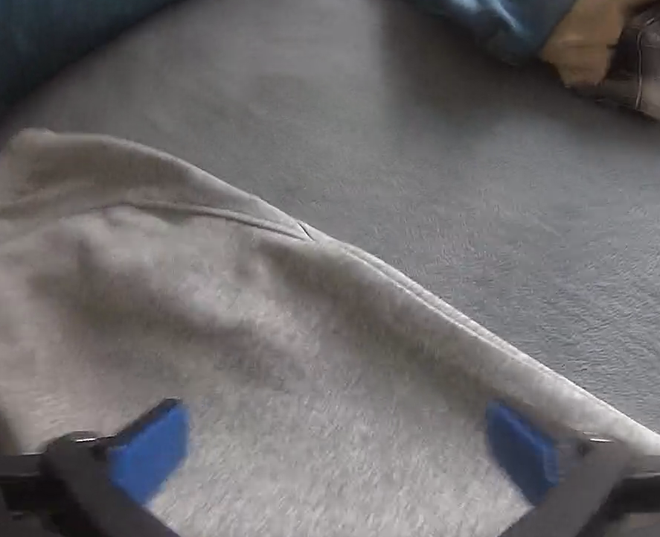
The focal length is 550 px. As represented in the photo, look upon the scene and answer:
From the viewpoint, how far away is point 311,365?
10.88 inches

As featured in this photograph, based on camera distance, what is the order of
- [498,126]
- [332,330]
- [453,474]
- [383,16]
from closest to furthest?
[453,474] < [332,330] < [498,126] < [383,16]

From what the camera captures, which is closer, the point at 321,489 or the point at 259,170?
the point at 321,489

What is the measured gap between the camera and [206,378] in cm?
28.4

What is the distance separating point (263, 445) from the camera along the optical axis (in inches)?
10.28

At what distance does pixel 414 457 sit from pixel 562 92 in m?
0.274

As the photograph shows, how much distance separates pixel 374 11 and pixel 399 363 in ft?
1.140

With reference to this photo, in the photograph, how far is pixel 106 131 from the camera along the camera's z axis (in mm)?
454

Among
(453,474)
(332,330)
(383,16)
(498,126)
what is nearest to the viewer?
(453,474)

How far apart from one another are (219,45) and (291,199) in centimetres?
22.5

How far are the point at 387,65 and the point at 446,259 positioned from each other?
19.2 centimetres

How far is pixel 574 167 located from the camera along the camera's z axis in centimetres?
32.0

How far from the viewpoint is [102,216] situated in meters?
0.369

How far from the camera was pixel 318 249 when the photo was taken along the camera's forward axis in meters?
0.299

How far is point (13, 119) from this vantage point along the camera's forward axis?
1.699 ft

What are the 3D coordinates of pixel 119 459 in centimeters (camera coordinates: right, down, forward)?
(-4.1, 3.7, 9.9)

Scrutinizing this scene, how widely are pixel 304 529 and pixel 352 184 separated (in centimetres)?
21.1

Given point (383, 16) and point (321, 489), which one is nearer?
point (321, 489)

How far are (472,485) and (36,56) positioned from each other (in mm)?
552

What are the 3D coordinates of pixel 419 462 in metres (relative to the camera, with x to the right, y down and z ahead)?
(0.040, 0.088, 0.240)

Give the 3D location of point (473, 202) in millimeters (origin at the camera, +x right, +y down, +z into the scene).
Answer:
(85, -40, 323)

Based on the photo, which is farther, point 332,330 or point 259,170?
point 259,170

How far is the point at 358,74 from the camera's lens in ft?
1.375
